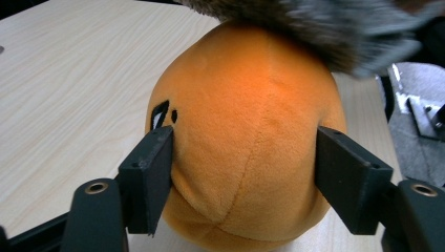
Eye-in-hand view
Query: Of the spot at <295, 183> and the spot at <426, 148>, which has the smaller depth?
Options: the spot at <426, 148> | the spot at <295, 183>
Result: the spot at <295, 183>
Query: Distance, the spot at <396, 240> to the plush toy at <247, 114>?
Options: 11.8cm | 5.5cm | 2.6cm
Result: 5.5cm
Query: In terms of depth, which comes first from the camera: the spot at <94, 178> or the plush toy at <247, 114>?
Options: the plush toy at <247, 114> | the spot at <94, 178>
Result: the plush toy at <247, 114>
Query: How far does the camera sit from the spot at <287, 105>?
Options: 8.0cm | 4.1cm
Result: 8.0cm
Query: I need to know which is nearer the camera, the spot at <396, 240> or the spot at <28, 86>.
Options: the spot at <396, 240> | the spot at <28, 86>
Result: the spot at <396, 240>
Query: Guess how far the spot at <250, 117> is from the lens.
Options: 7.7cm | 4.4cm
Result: 7.7cm
